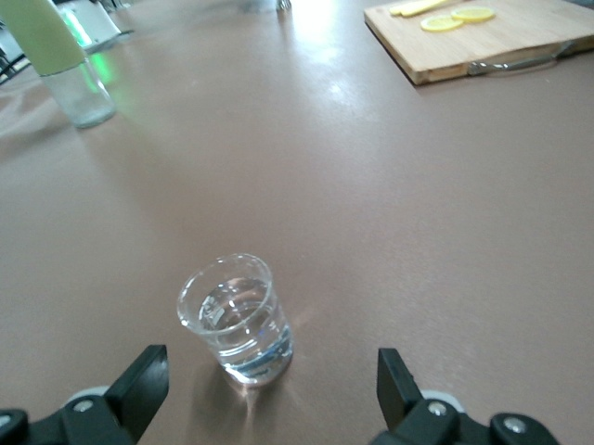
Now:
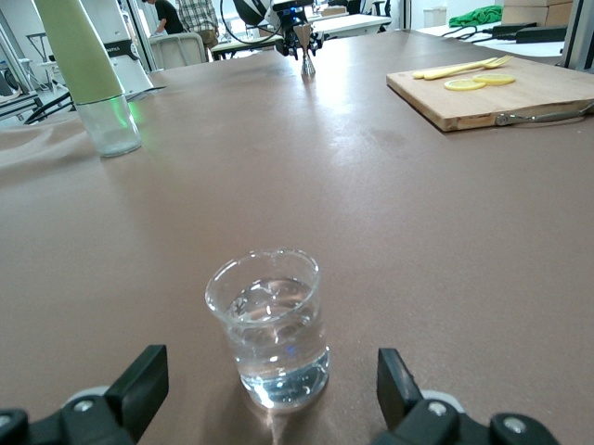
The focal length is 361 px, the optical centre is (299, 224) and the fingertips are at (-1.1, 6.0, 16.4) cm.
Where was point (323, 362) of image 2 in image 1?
[287, 344]
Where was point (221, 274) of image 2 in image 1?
[189, 287]
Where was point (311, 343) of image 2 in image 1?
[274, 332]
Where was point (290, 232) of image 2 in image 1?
[267, 210]
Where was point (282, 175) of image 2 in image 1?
[257, 145]
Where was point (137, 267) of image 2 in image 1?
[125, 254]
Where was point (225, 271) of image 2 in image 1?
[191, 283]
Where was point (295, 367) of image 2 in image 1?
[262, 353]
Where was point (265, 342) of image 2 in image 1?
[233, 338]
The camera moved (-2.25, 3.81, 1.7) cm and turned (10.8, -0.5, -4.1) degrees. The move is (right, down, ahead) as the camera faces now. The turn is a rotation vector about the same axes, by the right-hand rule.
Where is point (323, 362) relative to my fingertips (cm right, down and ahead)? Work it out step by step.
In image 1: (287, 344)
Lens distortion: small
Corrected for the turn = (287, 344) rotated by (-10.8, 0.5, 4.1) degrees = (277, 424)
Parallax in y = 424 - 362 = 62 px
Pixels from centre = 424 - 224 = 200 px
Depth = (focal length * move down - pixels from centre * move ahead) / parallax = (361 * 3.81 - 200 * 1.7) / 62 = (1375.41 - 340) / 62 = 1035.41 / 62 = 16.7 cm
Right of the camera = (x - centre x) * depth / focal length = (323 - 299) * 16.7 / 361 = 1.1 cm
Down from the camera = (y - centre y) * depth / focal length = (362 - 224) * 16.7 / 361 = 6.4 cm
From the fingertips = (right, down, depth) - fingertips = (1.1, 6.4, 16.7) - (-1.1, 6.0, 16.4) = (2.2, 0.4, 0.3) cm
Between the fingers? maybe
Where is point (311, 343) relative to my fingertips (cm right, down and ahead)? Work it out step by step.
In image 1: (274, 332)
Lens distortion: small
Corrected for the turn = (274, 332) rotated by (-10.8, 0.5, 4.1) degrees = (264, 409)
Parallax in y = 409 - 343 = 66 px
Pixels from centre = 409 - 224 = 185 px
Depth = (focal length * move down - pixels from centre * move ahead) / parallax = (361 * 3.81 - 185 * 1.7) / 66 = (1375.41 - 314.5) / 66 = 1060.91 / 66 = 16.1 cm
Right of the camera = (x - centre x) * depth / focal length = (311 - 299) * 16.1 / 361 = 0.5 cm
Down from the camera = (y - centre y) * depth / focal length = (343 - 224) * 16.1 / 361 = 5.3 cm
From the fingertips = (right, down, depth) - fingertips = (0.5, 5.3, 16.1) - (-1.1, 6.0, 16.4) = (1.6, -0.7, -0.3) cm
Between the fingers? yes
